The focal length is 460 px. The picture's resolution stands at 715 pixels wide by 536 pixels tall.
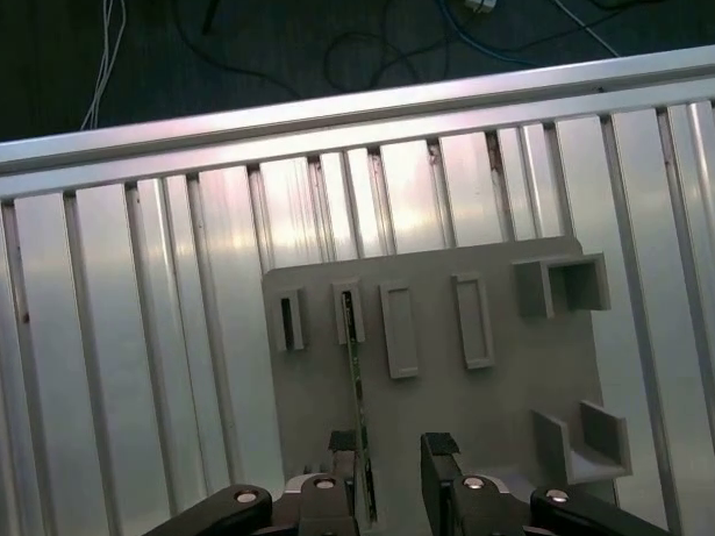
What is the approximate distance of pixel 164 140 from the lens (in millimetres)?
298

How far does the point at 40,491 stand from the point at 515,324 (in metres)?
0.319

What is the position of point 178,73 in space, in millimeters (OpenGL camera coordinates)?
(-437, 475, -1122)

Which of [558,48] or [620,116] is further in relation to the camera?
[558,48]

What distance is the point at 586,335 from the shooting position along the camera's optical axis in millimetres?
295

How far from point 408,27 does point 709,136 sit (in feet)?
3.227

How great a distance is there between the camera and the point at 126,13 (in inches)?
44.41

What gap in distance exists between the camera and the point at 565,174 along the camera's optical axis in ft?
1.005

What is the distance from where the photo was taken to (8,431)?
0.287m

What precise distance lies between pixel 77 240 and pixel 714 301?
42.4 centimetres

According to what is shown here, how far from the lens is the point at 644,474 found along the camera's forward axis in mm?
297

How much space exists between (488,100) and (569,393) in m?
0.200

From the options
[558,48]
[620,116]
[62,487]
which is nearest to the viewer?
[62,487]

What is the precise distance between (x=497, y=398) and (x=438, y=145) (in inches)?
6.67

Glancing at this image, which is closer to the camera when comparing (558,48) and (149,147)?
(149,147)

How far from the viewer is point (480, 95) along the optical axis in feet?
1.004

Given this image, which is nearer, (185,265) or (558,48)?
(185,265)

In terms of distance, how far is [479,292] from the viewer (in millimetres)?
283

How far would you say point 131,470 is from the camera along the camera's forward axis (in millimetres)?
288

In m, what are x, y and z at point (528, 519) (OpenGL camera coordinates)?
(0.041, -0.061, -0.109)

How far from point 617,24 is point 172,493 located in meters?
1.416

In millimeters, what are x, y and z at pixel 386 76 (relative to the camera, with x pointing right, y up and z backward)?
(72, 473, -1137)

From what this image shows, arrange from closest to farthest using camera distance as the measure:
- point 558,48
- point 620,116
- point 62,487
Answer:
point 62,487
point 620,116
point 558,48
